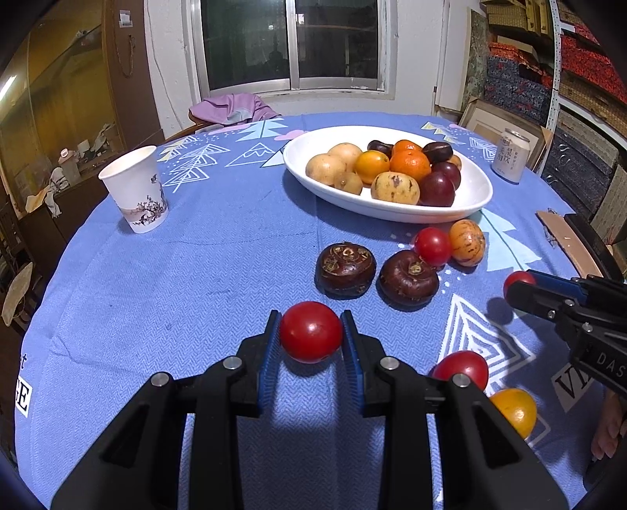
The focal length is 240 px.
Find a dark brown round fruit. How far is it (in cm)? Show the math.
Pixel: (345, 266)
Edge pixels: (315, 267), (375, 272)
Size in the image = sqrt((375 - 315)^2 + (272 - 267)^2) = 60 px
Real size: about 4.0 cm
Depth = focal length * real size / size in the image = 240 * 4.0 / 60 = 16.0 cm
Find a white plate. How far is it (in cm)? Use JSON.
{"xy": [473, 193], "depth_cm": 23.3}
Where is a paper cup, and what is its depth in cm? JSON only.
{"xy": [131, 179], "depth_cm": 18.2}
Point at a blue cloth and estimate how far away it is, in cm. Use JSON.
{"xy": [171, 298], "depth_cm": 16.3}
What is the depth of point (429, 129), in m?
0.47
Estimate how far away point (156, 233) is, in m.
0.23
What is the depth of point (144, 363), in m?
0.12
